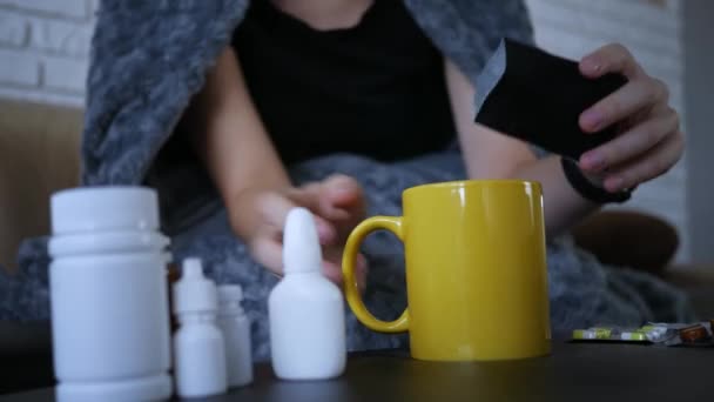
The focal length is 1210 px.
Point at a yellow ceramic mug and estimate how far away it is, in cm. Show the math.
Position in the image: (467, 272)
Opposite edges: (430, 185), (505, 359)
Span in the image = √((505 - 430)² + (359 - 185)²) = 189 px
Physical span ≈ 10.3 cm
Depth = focal length × physical span / span in the image = 1210 × 10.3 / 189 = 65.9 cm
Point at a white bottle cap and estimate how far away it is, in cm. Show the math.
Position in the image: (103, 209)
Opposite edges: (52, 212), (157, 207)
Span in the image = √((157 - 52)² + (212 - 207)²) = 105 px
Physical span ≈ 4.9 cm
Depth = focal length × physical span / span in the image = 1210 × 4.9 / 105 = 56.5 cm
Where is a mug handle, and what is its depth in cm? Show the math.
Position in the image: (352, 280)
Opposite edges: (366, 219), (372, 329)
Span in the image = √((372 - 366)² + (329 - 219)²) = 110 px
Physical span ≈ 6.4 cm
Depth = focal length × physical span / span in the image = 1210 × 6.4 / 110 = 70.4 cm
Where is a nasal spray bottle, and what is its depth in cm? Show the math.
Position in the image: (305, 308)
Opposite edges: (298, 208), (310, 379)
Span in the image = √((310 - 298)² + (379 - 208)²) = 171 px
Physical span ≈ 8.7 cm
Depth = focal length × physical span / span in the image = 1210 × 8.7 / 171 = 61.6 cm
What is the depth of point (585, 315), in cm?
91.5
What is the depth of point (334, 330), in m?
0.622
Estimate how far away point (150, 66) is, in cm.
97.6
